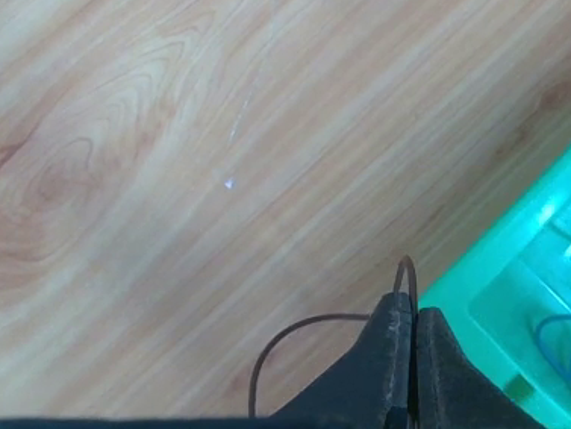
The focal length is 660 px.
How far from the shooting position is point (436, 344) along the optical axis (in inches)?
4.33

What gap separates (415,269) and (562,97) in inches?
3.43

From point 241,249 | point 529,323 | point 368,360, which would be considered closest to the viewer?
point 368,360

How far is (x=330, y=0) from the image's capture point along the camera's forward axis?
0.832 feet

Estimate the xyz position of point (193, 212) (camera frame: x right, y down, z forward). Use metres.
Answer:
(-0.033, 0.000, 0.258)

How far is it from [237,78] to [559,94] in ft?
0.405

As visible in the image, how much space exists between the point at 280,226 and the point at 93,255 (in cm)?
7.1

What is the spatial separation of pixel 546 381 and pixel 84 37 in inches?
8.54

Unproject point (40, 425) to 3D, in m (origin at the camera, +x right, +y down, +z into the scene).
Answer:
(-0.013, 0.011, 0.038)

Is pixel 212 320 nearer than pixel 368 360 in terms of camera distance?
No

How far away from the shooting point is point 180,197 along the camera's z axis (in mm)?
259

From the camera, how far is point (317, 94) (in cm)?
25.3

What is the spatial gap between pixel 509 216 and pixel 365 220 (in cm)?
8.9

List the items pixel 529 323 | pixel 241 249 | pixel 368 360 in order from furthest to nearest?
1. pixel 241 249
2. pixel 529 323
3. pixel 368 360

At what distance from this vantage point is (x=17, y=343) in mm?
266

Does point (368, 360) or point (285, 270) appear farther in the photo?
point (285, 270)

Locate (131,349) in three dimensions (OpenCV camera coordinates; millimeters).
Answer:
(-56, 51, 259)

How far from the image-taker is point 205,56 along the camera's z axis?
0.260m

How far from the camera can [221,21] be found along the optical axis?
0.259 metres

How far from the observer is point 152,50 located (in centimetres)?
26.3

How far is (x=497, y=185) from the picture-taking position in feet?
0.790

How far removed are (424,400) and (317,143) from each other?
0.173m

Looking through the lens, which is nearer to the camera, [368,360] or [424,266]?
[368,360]
